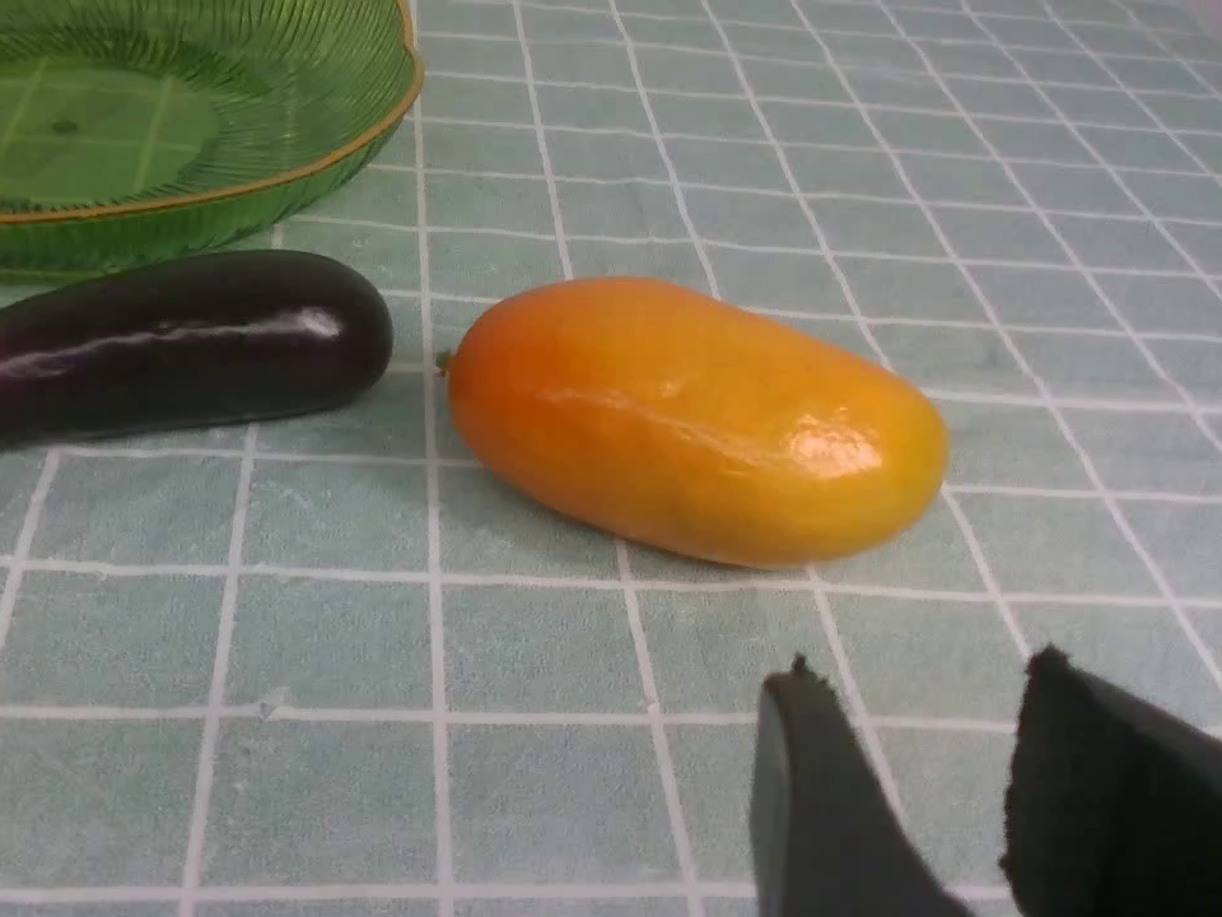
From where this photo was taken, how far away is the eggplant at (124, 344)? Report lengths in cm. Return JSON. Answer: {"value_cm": 28.6}
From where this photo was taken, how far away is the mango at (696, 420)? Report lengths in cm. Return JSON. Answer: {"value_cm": 26.1}
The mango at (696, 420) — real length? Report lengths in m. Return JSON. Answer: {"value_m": 0.117}
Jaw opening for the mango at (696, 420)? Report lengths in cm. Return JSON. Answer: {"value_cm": 6.3}
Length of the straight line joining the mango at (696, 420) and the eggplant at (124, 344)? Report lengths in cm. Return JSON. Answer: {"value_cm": 14.1}
